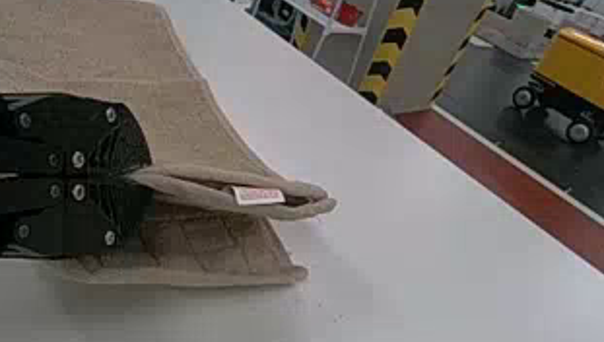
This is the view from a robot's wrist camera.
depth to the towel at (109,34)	0.4 metres
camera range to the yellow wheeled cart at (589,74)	3.3 metres
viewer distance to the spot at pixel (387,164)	0.4 metres
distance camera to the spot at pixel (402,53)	2.4 metres
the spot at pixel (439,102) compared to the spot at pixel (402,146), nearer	the spot at pixel (402,146)
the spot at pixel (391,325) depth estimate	0.3 metres
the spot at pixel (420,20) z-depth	2.3 metres
